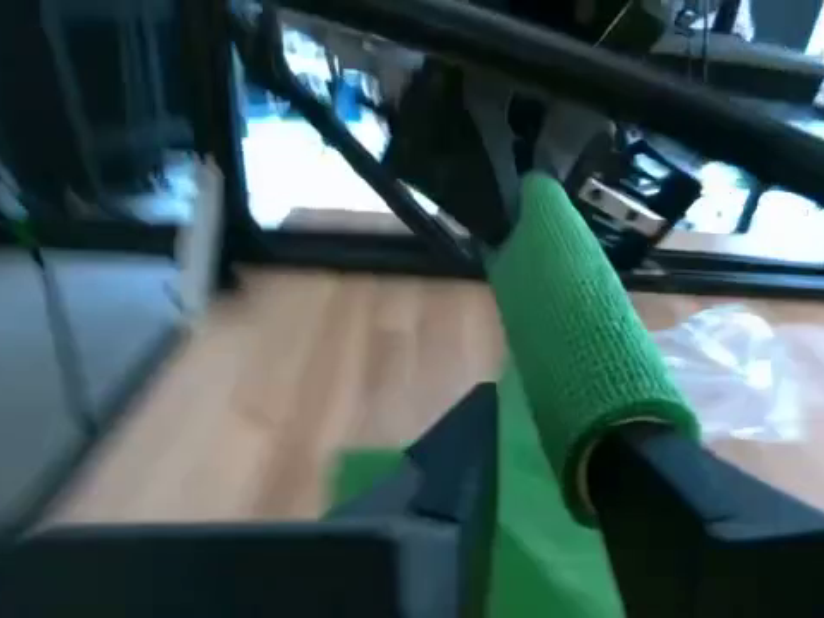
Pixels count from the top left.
the plastic bag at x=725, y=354 sideways correction:
Right 20.2 centimeters.
end effector to the plastic bag axial:
36.7 centimeters.
